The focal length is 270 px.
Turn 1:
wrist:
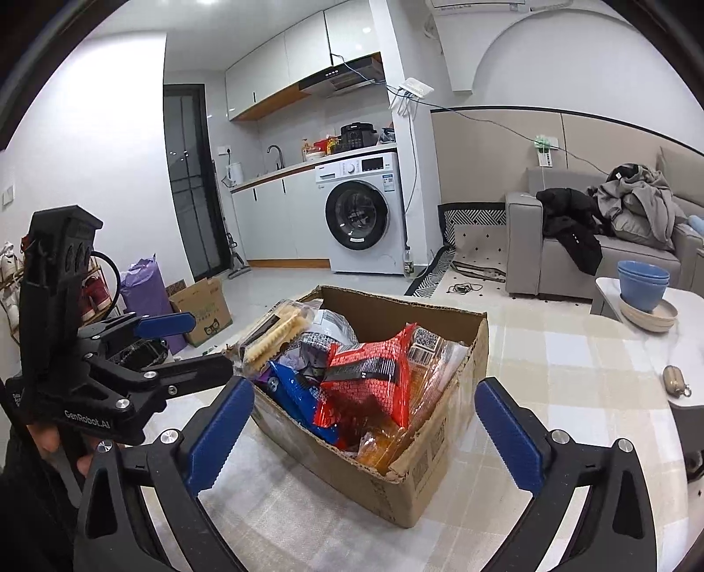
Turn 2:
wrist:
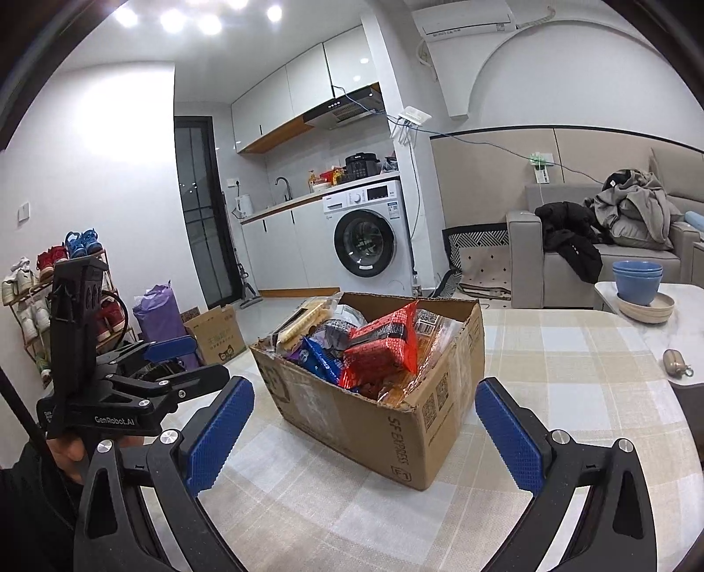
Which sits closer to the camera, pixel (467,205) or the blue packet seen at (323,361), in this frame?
the blue packet seen at (323,361)

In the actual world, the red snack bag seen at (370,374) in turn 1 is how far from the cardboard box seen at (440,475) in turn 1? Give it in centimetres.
approx. 11.3 cm

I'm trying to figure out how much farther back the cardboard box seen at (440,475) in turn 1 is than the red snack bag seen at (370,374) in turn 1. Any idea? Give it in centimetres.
approx. 2.5 cm

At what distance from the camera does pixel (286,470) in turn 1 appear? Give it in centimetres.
approx. 21.9 cm

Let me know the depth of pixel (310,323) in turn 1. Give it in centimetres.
approx. 22.2 cm

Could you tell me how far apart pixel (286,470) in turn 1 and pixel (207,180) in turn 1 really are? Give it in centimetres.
approx. 359.8 cm

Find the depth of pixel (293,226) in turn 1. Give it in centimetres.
approx. 275.7 cm

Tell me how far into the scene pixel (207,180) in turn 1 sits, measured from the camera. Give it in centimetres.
approx. 273.3 cm

